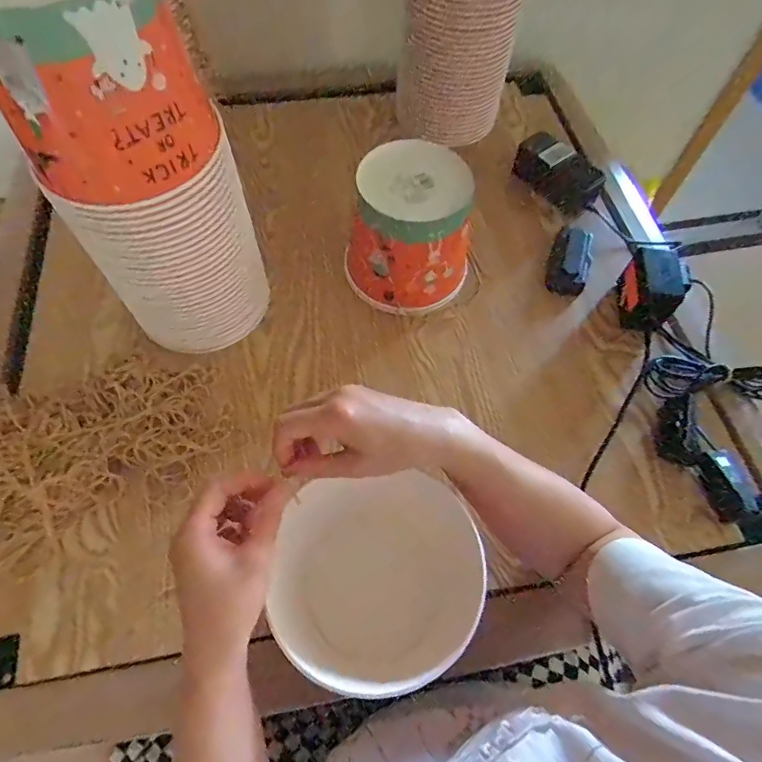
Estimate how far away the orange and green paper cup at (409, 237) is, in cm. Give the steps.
Edge pixels: (409, 139), (409, 313)
Actual size ≈ 21.0 cm
Size in the image = 313 - 139 = 174 px
Focal length ≈ 480 px
Distance from the camera = focal length × actual size / size in the image = 480 × 21.0 / 174 = 57.9 cm
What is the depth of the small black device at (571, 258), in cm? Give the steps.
Edge pixels: (577, 227), (560, 296)
Actual size ≈ 9.8 cm
Size in the image = √((577 - 560)² + (296 - 227)²) = 71 px
Distance from the camera = focal length × actual size / size in the image = 480 × 9.8 / 71 = 66.3 cm
